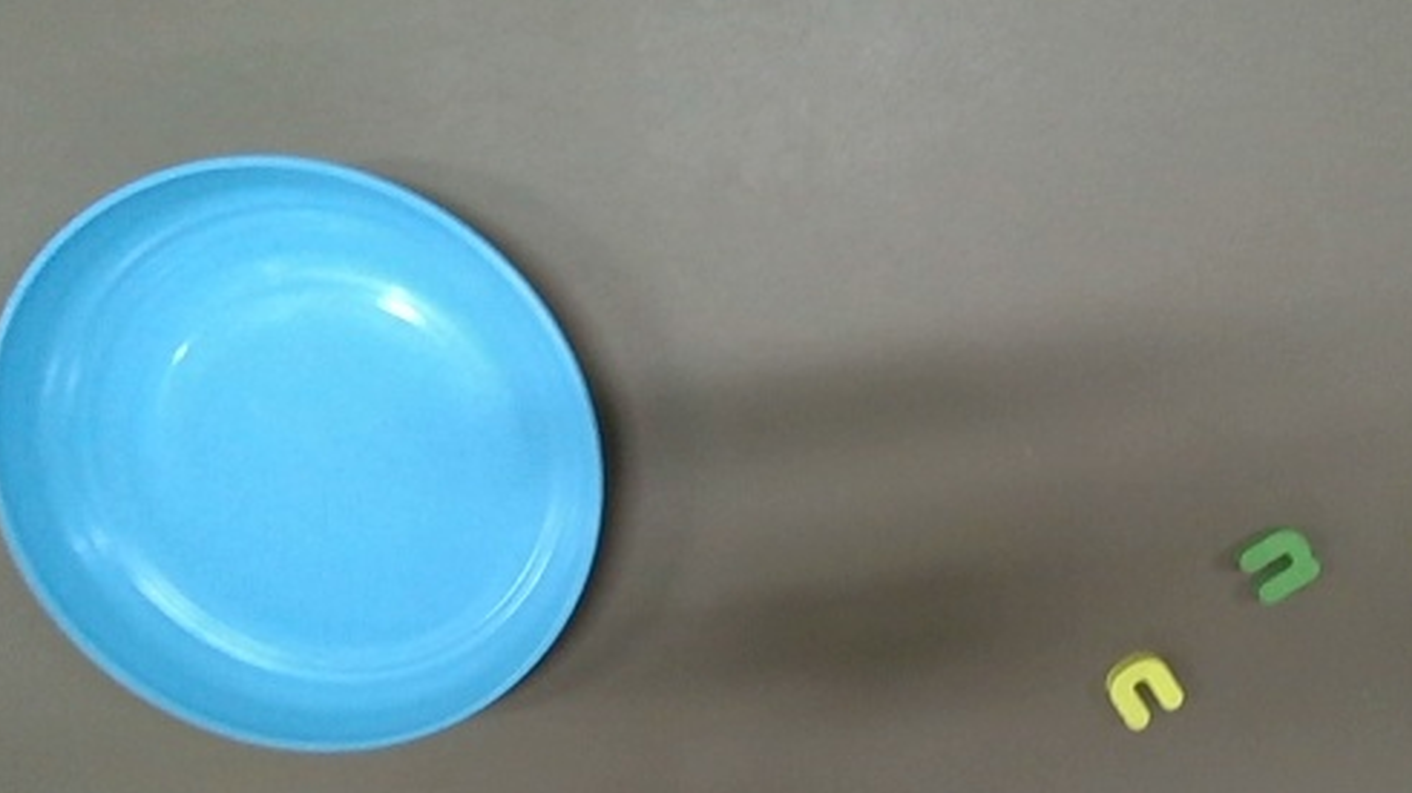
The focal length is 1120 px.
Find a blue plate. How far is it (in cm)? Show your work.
Pixel: (291, 449)
Edge pixels: (6, 310), (580, 596)
Size in pixels = sqrt((580 - 6)^2 + (596 - 310)^2) = 641 px
Physical size: about 19.7 cm
Distance from the camera = focal length * physical size / size in pixels = 1120 * 19.7 / 641 = 34.4 cm
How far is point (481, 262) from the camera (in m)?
0.349
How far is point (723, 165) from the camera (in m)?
0.364
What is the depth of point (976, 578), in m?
0.401
